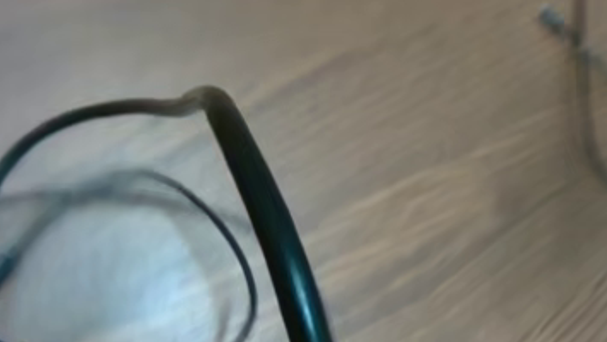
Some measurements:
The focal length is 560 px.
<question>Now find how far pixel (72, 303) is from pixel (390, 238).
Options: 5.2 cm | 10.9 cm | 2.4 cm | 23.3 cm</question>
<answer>23.3 cm</answer>
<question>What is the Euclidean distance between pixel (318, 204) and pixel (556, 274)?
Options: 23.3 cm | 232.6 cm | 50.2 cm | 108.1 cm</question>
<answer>23.3 cm</answer>
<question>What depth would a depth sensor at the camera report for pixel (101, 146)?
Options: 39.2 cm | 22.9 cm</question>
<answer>39.2 cm</answer>
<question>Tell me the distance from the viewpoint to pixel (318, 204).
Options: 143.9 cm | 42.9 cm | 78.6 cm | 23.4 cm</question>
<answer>42.9 cm</answer>
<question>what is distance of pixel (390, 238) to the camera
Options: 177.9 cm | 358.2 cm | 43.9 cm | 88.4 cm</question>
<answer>43.9 cm</answer>
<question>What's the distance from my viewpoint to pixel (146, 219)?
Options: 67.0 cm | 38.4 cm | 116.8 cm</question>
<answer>38.4 cm</answer>
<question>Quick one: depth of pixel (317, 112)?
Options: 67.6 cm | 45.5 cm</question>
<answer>45.5 cm</answer>
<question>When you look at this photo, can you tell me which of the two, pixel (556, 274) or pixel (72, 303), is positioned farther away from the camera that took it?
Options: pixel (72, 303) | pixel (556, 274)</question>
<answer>pixel (556, 274)</answer>
